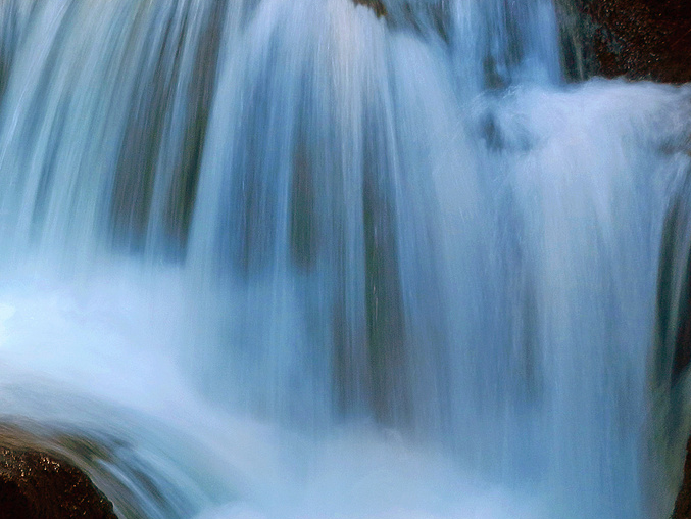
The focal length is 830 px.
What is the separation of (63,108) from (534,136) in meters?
2.51

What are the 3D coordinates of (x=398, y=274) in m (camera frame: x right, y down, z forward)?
(0.21, 0.07, 3.58)

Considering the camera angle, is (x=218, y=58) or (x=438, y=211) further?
(x=218, y=58)

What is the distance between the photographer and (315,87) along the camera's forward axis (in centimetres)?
396

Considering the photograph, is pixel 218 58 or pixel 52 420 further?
pixel 218 58

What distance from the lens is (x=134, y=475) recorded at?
9.26 ft

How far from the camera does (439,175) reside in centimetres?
363

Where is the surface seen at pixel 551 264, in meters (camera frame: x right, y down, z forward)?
(0.75, 0.03, 3.30)

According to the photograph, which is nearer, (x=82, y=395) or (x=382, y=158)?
(x=82, y=395)

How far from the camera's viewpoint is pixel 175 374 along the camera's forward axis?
12.0 feet

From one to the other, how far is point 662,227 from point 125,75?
2768mm

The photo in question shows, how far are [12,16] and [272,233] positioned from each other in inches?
90.6

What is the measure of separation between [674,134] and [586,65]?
28.8 inches

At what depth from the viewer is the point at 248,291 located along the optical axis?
378cm

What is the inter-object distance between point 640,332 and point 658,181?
52 cm

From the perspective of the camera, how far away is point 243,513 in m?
3.02

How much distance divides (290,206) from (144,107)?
1092 millimetres

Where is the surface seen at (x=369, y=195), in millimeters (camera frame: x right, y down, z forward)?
(89, -269, 3711)

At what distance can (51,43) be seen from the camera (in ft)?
15.3

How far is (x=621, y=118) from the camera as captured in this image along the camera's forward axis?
3.42m

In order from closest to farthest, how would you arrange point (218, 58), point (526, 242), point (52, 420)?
point (52, 420), point (526, 242), point (218, 58)

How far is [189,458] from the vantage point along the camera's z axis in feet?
10.1

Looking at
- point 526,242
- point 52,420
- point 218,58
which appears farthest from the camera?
point 218,58
